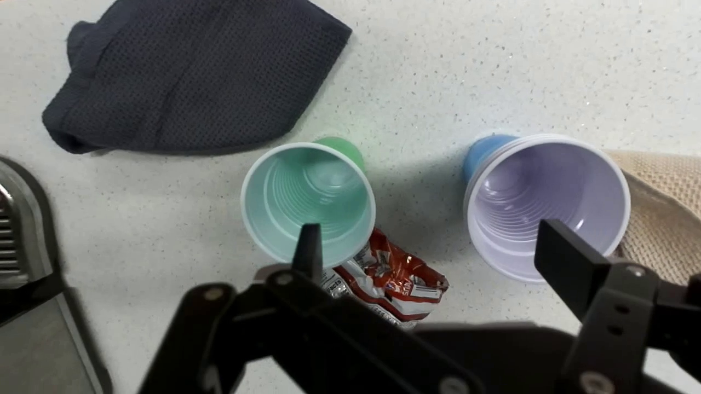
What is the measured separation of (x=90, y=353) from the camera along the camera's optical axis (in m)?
0.478

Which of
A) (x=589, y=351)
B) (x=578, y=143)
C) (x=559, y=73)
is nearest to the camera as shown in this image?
(x=589, y=351)

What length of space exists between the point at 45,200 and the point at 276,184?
11.21 inches

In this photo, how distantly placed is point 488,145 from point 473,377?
272 mm

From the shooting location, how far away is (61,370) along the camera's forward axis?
1.434ft

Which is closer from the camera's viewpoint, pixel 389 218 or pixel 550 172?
pixel 550 172

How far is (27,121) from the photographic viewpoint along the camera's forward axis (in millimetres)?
400

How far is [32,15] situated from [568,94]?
48.1 centimetres

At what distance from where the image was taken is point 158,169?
0.400 meters

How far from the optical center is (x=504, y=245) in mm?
281

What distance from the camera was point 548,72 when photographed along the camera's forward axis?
1.098ft

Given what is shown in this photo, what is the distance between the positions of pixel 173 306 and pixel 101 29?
0.289 meters

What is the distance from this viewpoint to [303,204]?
0.349 m

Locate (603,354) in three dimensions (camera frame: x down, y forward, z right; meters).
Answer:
(0.030, 0.075, 0.047)

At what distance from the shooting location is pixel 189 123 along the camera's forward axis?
0.332 metres

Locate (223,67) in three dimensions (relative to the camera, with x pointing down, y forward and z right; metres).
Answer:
(-0.105, 0.325, -0.105)

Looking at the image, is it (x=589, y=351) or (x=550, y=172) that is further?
(x=550, y=172)

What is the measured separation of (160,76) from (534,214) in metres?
0.318

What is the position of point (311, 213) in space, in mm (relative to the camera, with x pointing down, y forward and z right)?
(14, 343, -35)

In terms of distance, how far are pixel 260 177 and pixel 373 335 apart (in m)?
0.221

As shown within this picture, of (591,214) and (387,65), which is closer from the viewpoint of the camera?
(591,214)

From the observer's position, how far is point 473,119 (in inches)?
13.91

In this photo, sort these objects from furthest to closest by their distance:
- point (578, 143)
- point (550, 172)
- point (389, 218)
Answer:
point (389, 218), point (550, 172), point (578, 143)
